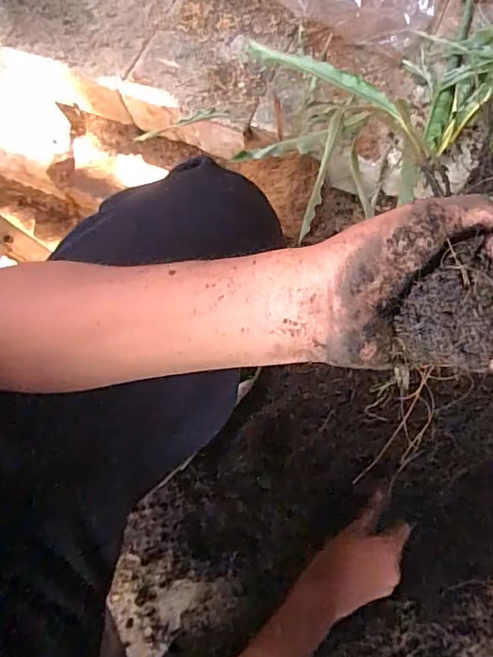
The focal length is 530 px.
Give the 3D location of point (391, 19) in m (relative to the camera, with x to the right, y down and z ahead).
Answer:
(0.216, -0.465, 0.698)

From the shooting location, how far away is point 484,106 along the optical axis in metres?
0.65

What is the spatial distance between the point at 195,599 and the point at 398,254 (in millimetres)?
624

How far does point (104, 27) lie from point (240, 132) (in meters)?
0.28

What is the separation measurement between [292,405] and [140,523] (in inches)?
9.53

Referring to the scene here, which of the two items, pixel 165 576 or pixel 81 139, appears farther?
pixel 81 139

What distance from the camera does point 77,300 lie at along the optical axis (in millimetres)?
307

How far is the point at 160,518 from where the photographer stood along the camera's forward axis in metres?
0.76

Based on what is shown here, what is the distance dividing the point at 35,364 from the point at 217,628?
1.733ft

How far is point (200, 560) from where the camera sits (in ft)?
2.45

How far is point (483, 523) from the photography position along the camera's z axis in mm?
682

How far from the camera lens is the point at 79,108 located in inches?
33.18

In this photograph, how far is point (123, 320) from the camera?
29.6 centimetres

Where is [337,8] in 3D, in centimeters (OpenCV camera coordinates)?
(13.5, -47.8, 70.2)

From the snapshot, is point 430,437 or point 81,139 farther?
point 81,139

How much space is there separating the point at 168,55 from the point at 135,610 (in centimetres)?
73.5

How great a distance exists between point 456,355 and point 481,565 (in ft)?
1.59

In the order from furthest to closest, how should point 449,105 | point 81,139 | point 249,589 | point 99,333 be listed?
point 81,139 > point 249,589 > point 449,105 > point 99,333

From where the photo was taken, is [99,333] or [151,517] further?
[151,517]

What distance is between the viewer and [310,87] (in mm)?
692

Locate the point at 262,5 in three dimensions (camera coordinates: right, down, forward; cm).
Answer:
(2.3, -49.7, 73.9)

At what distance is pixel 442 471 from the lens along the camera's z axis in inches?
27.87

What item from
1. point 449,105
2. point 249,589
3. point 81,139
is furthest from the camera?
point 81,139
